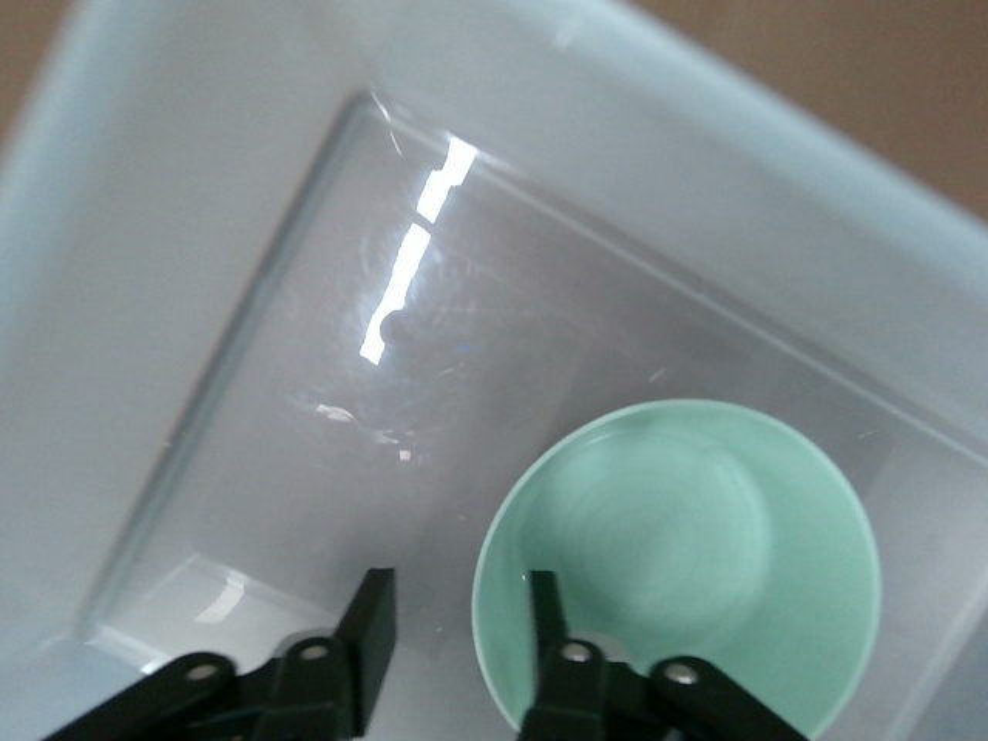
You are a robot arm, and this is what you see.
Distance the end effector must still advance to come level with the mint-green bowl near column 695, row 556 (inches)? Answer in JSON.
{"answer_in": 1.8}
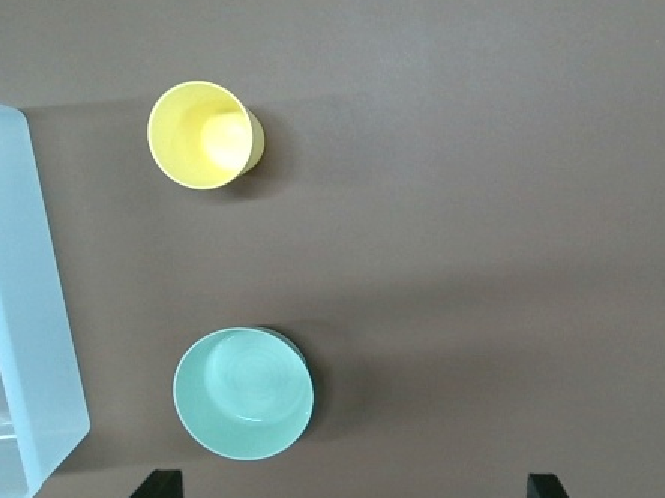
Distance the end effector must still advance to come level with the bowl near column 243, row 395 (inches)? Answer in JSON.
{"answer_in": 14.4}
